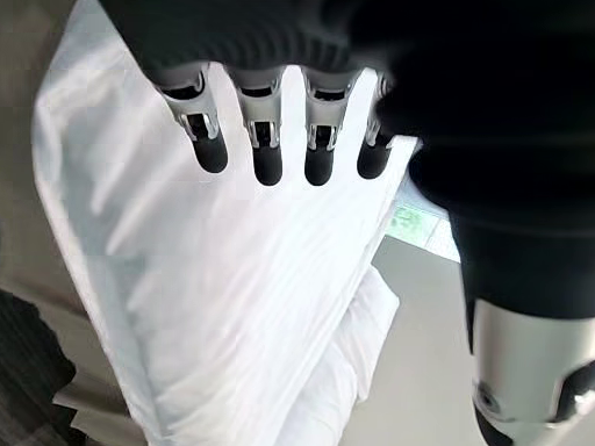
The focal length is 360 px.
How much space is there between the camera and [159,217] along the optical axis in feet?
0.993

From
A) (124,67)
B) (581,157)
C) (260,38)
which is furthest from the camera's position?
(124,67)

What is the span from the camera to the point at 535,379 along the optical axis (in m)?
0.073

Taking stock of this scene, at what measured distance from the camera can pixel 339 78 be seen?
95 millimetres

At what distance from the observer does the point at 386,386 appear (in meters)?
1.538

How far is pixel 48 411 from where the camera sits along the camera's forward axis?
3.174 feet

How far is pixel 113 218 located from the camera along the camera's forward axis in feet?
0.994

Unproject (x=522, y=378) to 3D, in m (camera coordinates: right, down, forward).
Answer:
(0.049, 0.034, 0.075)

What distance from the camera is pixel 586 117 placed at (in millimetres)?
48

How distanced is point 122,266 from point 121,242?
0.034 metres

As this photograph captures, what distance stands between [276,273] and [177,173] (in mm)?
168

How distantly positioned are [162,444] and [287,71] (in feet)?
1.990

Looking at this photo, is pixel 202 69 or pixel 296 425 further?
pixel 296 425

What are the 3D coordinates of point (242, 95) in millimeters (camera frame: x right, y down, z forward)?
(-19, -44, 134)

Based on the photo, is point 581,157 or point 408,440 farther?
point 408,440

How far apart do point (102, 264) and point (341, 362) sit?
1.114 m

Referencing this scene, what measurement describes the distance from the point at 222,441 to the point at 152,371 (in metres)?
0.229

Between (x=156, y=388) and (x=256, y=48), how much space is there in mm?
510

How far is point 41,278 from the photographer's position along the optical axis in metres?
0.476

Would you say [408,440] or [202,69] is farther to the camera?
[408,440]

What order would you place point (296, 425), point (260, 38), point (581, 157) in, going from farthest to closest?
1. point (296, 425)
2. point (260, 38)
3. point (581, 157)

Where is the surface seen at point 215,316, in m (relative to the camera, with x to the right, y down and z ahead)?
(-0.089, 0.101, 0.390)

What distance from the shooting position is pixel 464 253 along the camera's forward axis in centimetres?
7.5
